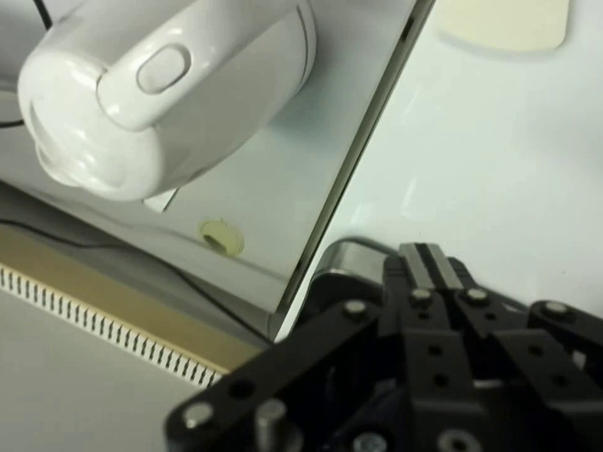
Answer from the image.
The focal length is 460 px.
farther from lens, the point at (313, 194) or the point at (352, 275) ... point at (313, 194)
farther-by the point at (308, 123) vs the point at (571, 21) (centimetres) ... 24.2
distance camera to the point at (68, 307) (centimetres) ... 67.0
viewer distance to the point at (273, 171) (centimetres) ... 54.9
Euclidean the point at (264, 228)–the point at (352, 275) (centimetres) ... 27.8
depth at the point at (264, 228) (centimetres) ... 61.8
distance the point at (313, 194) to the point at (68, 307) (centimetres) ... 39.1
